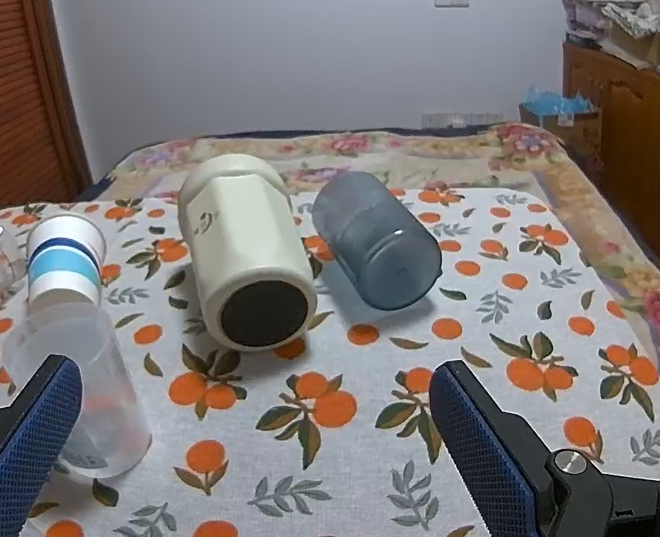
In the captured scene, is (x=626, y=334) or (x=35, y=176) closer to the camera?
(x=626, y=334)

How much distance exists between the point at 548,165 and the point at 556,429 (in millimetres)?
1086

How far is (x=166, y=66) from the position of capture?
2.043 m

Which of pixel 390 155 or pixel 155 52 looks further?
pixel 155 52

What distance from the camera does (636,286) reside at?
0.726 m

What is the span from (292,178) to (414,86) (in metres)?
1.212

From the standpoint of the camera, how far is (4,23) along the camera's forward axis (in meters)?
0.907

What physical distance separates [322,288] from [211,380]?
0.115 m

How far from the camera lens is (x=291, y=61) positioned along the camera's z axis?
204.3 cm

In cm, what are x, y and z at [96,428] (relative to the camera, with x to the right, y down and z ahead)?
(-10.5, 7.7, 18.8)

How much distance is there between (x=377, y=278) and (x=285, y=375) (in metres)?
0.084

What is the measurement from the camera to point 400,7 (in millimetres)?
1891

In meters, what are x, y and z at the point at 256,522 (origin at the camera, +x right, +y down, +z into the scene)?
(-0.030, 0.120, 0.195)

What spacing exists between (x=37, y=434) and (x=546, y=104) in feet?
6.909

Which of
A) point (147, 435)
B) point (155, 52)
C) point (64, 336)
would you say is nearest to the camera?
point (64, 336)

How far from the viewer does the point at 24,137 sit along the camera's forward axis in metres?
1.053

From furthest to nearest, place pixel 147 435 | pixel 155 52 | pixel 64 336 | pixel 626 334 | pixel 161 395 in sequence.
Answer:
1. pixel 155 52
2. pixel 626 334
3. pixel 161 395
4. pixel 147 435
5. pixel 64 336

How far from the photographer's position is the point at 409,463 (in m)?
0.221

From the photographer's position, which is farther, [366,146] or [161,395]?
[366,146]

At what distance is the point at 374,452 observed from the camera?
0.749 ft

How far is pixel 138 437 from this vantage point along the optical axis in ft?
0.707

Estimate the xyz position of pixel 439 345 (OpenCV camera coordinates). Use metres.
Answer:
(0.071, 0.050, 0.291)

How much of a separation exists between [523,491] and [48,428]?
0.098m
